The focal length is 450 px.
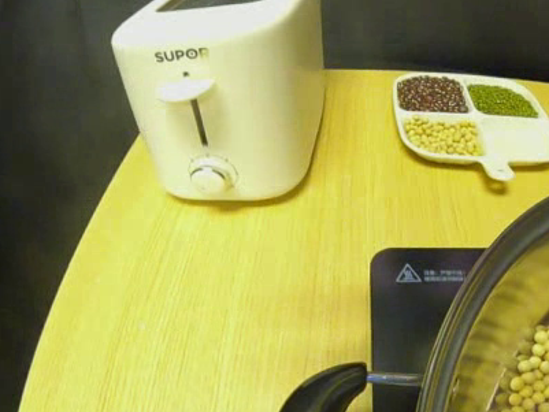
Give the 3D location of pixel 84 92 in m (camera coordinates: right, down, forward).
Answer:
(-0.250, -0.166, 0.510)

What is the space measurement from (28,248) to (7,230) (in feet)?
0.150

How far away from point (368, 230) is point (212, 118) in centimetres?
14.6

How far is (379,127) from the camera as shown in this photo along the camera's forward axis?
40.5 centimetres

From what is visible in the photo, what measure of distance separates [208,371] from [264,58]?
225 mm

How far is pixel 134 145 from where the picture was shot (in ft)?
1.430

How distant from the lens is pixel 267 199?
0.355 meters

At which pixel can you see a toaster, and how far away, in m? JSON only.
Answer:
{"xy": [222, 80], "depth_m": 0.274}

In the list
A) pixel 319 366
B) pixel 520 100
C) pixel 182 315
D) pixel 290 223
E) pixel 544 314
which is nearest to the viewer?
pixel 544 314

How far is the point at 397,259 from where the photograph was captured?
0.234 meters

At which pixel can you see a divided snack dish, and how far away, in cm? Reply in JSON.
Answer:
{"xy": [475, 121], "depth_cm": 38.2}

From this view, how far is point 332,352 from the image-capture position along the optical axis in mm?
251

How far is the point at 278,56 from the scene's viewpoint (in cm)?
27.1

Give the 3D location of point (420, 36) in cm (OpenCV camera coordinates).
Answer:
(15.4, -22.2, 44.0)

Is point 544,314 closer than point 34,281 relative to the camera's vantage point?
Yes

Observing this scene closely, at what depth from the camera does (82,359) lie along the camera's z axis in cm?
26.8

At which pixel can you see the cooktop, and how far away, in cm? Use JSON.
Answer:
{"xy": [407, 285], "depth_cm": 22.2}

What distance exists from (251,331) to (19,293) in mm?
412

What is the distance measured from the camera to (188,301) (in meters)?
0.293

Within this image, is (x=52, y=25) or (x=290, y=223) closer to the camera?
(x=290, y=223)
